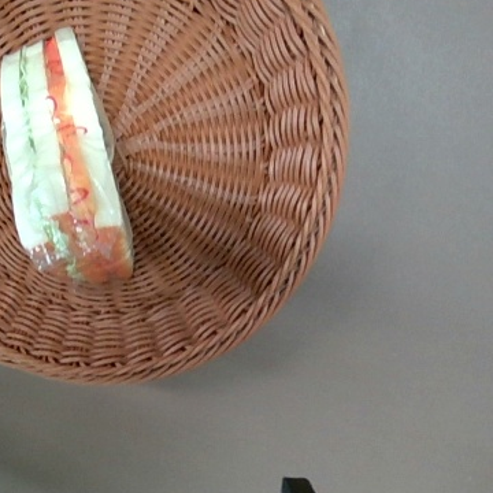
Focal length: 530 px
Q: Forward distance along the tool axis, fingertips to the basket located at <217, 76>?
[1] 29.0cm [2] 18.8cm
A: [2]
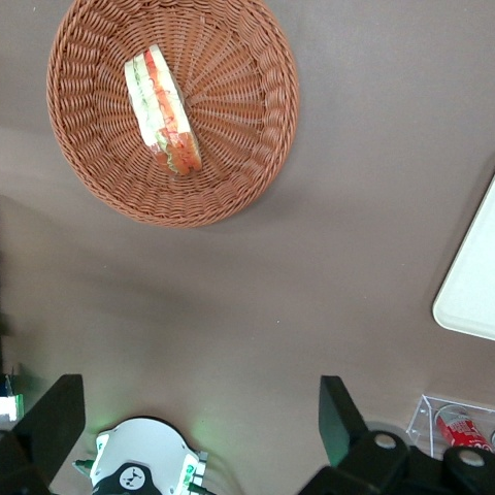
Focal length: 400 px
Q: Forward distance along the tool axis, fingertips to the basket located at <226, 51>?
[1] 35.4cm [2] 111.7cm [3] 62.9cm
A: [1]
